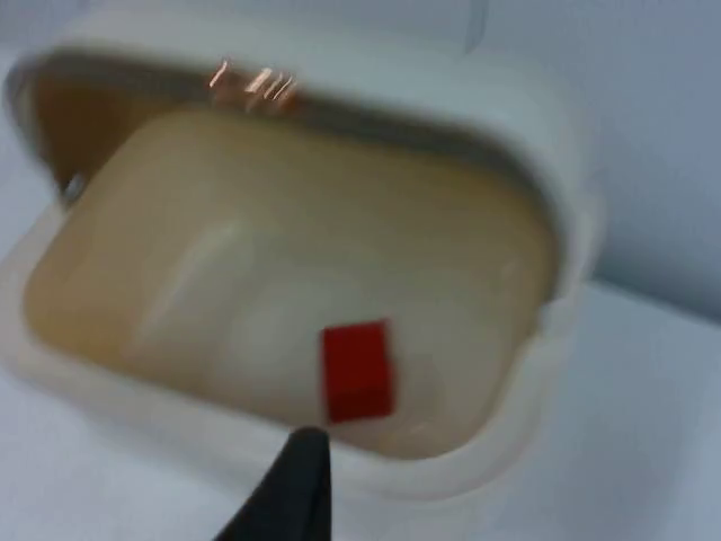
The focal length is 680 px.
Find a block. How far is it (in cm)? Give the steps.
Location: (357, 370)
Opposite edges: (350, 325), (362, 418)
Span in the image = sqrt((362 - 350)^2 + (418 - 325)^2) = 94 px
Real span ≈ 6.9 cm
Depth = focal length * real span / span in the image = 680 * 6.9 / 94 = 49.9 cm
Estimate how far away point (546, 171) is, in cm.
34.9
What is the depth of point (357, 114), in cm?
37.0
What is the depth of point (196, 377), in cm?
54.9
